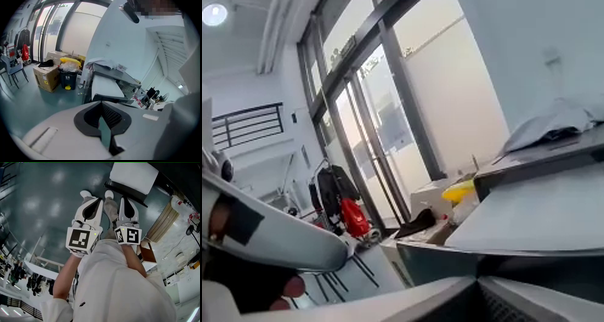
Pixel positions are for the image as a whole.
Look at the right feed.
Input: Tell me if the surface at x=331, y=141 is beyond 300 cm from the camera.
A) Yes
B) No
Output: A)
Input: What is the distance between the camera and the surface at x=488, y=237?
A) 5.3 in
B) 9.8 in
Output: A)
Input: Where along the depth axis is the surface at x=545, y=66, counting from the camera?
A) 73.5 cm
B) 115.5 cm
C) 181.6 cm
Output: A)
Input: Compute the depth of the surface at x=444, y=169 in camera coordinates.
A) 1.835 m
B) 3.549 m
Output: A)
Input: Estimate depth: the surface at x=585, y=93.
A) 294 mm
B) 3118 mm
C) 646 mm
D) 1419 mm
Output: A)
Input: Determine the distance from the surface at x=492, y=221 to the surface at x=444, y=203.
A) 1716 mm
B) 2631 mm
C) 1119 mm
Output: C)
